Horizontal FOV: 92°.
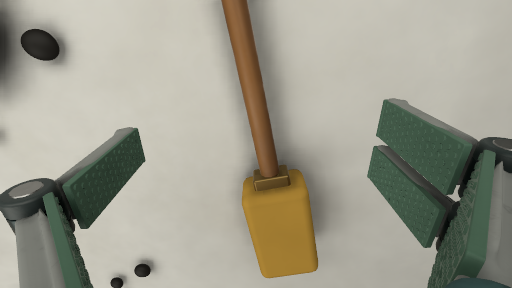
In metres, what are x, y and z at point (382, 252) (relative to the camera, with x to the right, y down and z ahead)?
(0.282, 0.242, 0.553)

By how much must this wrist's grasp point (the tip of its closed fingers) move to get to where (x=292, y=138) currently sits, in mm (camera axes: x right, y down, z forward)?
(61, -8, 251)

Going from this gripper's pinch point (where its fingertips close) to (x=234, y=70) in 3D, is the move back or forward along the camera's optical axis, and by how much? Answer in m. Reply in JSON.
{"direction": "forward", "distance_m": 0.200}

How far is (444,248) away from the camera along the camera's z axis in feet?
0.33

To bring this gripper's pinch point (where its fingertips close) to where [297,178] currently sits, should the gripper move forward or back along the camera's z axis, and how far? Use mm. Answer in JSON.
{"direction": "forward", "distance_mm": 238}

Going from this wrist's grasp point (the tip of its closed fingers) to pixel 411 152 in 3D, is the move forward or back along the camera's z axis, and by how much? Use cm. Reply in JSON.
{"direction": "back", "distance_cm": 4.1}

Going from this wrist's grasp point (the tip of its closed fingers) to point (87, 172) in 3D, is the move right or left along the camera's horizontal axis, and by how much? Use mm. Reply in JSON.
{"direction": "left", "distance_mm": 84}

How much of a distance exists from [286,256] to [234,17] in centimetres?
38.4

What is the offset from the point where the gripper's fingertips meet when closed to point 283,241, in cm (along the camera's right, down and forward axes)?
(4.5, 16.6, 24.4)

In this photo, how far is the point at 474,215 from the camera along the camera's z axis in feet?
0.21

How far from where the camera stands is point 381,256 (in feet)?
1.83

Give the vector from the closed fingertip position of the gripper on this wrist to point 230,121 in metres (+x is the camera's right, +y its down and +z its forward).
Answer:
(-0.044, -0.036, 0.236)

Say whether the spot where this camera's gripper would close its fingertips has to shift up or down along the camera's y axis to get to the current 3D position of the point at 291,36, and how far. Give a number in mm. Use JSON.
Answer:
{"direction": "up", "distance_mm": 153}

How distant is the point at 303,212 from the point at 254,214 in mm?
78

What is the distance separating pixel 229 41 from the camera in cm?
35.8

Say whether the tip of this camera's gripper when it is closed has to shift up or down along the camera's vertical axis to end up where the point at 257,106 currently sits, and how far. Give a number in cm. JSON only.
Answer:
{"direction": "up", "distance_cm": 5.2}

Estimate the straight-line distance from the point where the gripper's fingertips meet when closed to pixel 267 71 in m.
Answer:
0.23

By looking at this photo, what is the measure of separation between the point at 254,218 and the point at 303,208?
0.262 feet

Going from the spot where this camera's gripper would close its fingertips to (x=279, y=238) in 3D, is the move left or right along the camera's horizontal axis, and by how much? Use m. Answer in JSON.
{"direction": "right", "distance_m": 0.038}

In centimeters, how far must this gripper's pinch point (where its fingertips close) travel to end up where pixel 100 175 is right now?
9.6
